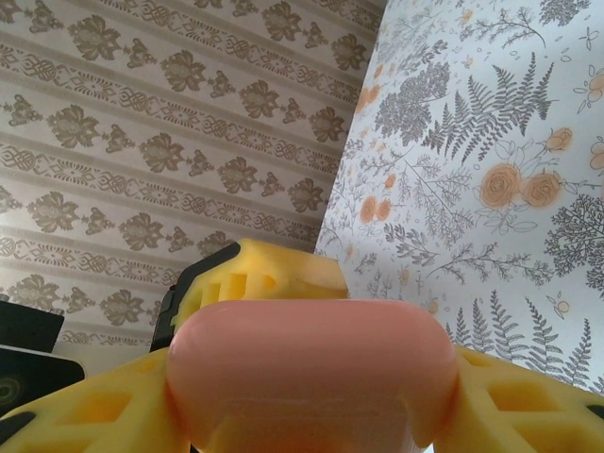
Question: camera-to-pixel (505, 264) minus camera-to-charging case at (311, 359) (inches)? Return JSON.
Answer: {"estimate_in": 9.1}

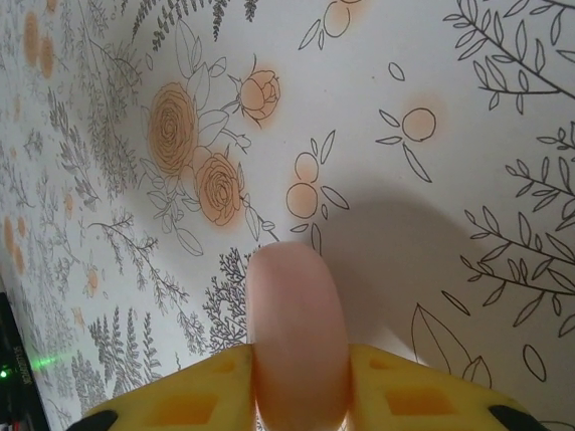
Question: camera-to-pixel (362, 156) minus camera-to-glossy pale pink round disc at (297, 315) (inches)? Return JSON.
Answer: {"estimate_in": 0.9}

